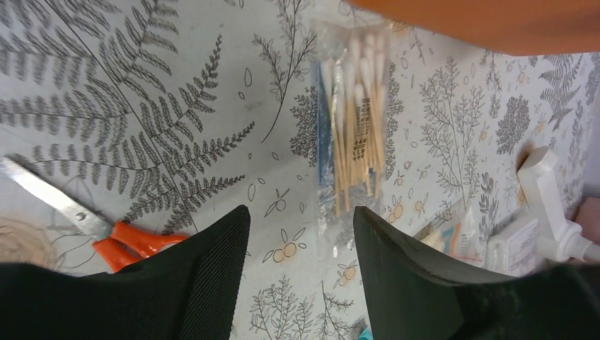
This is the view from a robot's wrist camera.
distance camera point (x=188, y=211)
15.2 centimetres
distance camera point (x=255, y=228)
17.4 centimetres
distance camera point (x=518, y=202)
34.9 centimetres
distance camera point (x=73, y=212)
12.6 centimetres
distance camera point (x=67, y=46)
11.3 centimetres
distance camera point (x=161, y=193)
14.3 centimetres
